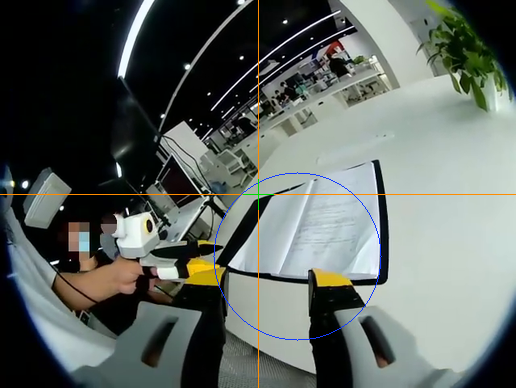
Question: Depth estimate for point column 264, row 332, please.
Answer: about 0.225 meters

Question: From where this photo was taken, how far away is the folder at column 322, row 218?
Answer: about 0.346 meters

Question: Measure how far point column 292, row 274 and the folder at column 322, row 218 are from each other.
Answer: about 0.134 meters

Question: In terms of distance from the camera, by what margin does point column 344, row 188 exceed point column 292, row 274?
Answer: about 0.085 meters

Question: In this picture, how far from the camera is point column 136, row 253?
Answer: about 0.202 meters

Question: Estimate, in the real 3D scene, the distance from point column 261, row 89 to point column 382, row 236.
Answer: about 6.376 meters

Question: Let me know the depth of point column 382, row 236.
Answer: about 0.223 meters

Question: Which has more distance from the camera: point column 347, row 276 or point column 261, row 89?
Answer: point column 261, row 89

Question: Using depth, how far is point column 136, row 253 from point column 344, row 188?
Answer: about 0.440 meters

